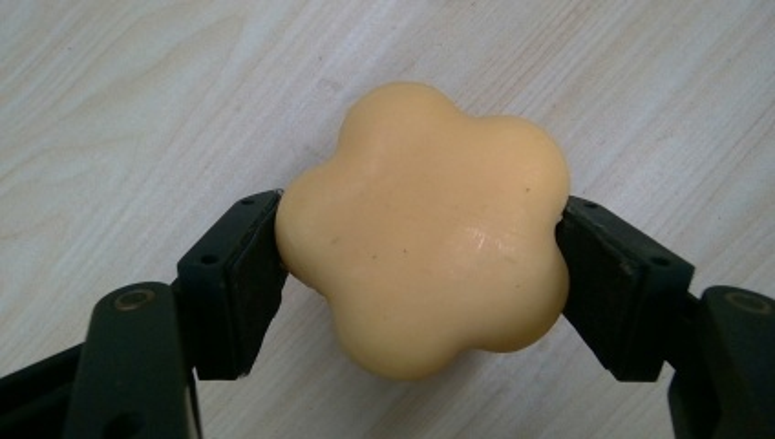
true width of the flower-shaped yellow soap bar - 5.7 cm.
